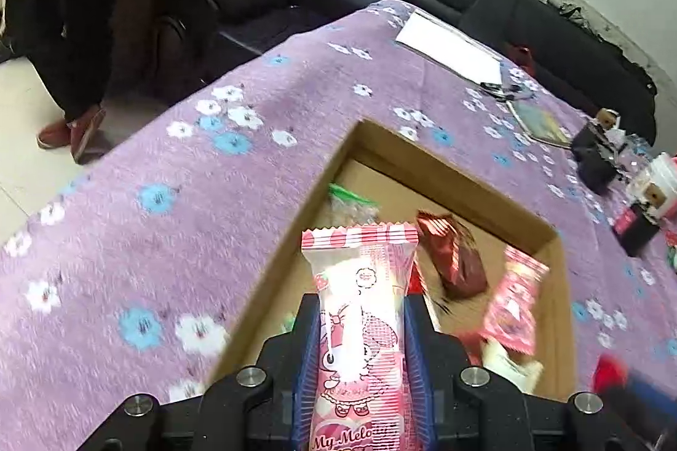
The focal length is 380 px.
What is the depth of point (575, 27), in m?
1.299
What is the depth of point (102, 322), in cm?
14.7
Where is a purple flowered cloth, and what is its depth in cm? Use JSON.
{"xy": [91, 246], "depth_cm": 16.6}
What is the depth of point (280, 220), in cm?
23.6
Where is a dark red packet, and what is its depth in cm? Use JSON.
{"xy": [451, 255], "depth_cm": 24.6}
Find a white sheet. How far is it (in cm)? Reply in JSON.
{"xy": [451, 47], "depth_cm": 58.8}
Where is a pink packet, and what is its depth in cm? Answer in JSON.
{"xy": [513, 306], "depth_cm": 24.9}
